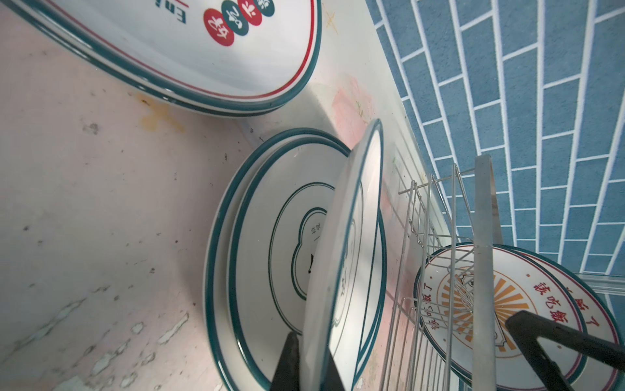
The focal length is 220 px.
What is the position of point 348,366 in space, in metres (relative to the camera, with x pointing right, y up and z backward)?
(0.035, -0.111, -0.171)

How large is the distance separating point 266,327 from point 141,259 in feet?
0.230

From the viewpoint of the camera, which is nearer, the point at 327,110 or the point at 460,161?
the point at 327,110

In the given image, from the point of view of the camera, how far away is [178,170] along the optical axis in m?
0.119

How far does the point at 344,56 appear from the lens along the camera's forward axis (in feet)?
0.843

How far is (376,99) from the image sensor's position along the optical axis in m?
0.315

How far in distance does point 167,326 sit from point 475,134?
1.767 feet

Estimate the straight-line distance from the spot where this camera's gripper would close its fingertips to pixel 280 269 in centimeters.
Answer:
4.8

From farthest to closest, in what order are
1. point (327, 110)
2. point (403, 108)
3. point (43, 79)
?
1. point (403, 108)
2. point (327, 110)
3. point (43, 79)

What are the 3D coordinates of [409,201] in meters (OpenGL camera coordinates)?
(0.176, 0.018, -0.366)

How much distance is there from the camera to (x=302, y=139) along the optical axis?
14.7 cm

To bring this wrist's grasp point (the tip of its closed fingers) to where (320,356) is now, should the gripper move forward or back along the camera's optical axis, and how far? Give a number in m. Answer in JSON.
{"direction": "back", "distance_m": 0.026}

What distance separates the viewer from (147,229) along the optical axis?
0.352 feet

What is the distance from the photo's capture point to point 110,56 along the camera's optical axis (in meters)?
0.081

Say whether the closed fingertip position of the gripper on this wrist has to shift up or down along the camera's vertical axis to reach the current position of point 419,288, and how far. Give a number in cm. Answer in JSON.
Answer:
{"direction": "down", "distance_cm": 5.2}

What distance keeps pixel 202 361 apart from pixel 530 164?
598 millimetres

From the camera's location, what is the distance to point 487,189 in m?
0.236

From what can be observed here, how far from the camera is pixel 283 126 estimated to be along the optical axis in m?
0.179

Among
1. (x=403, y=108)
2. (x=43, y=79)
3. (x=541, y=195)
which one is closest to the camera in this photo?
(x=43, y=79)

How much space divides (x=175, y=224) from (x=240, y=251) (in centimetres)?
3.9

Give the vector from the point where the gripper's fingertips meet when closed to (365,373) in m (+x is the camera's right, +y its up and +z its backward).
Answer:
(0.070, -0.116, -0.151)

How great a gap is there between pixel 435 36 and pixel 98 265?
46.2 cm

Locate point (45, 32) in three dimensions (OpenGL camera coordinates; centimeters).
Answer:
(-8.5, 5.6, -7.2)

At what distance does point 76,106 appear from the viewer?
93 mm

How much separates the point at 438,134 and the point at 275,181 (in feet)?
1.477

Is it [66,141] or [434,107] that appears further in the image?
[434,107]

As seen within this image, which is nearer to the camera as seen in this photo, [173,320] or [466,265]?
[173,320]
